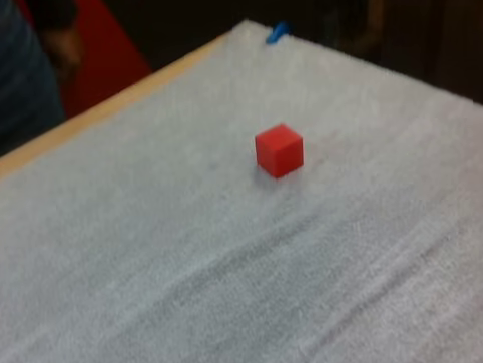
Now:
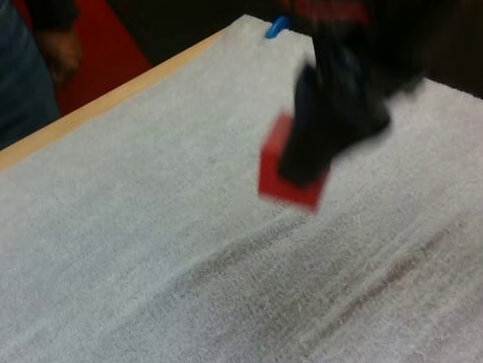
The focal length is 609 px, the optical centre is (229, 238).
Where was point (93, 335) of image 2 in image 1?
[93, 342]
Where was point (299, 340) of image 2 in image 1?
[299, 347]
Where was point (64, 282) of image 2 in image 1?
[64, 289]
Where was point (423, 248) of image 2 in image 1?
[423, 255]
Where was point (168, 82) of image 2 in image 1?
[169, 89]
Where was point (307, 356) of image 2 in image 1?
out of view
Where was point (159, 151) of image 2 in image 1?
[160, 158]
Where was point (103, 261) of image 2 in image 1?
[104, 268]
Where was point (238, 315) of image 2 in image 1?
[239, 322]
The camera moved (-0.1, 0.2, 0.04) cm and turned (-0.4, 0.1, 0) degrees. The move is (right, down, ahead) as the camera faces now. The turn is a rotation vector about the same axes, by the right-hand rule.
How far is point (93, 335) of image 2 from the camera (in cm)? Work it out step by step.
Match in image 1: (93, 342)
Lens distortion: small
Corrected for the turn = (93, 342) rotated by (0.4, -0.1, 0) degrees = (92, 338)
Parallax in y = 338 - 335 = 3 px, too small to triangulate
Depth ≈ 52.7 cm
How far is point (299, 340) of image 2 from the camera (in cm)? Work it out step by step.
Match in image 1: (299, 347)
Lens distortion: small
Corrected for the turn = (299, 347) rotated by (0.4, -0.1, 0) degrees = (298, 343)
Parallax in y = 343 - 340 = 3 px, too small to triangulate
Depth ≈ 49.5 cm
